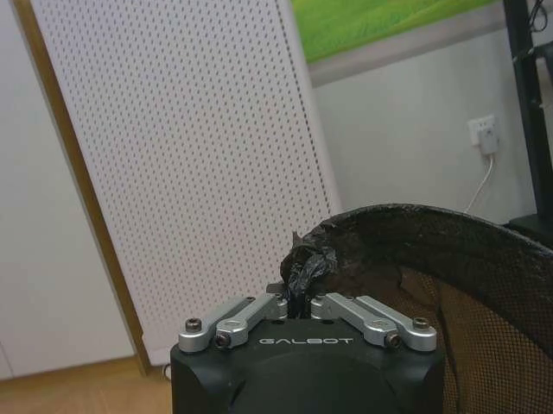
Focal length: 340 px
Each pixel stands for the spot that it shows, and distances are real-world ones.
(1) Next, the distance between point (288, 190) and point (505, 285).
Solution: Around 50.4 cm.
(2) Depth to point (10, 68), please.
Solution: 80.0 cm from the camera.
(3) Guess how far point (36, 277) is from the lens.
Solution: I'd say 89.7 cm.
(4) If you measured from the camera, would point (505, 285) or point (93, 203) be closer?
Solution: The nearer one is point (505, 285).
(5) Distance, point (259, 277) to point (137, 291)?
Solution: It comes to 30.9 cm.
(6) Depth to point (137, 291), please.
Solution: 82.9 cm.
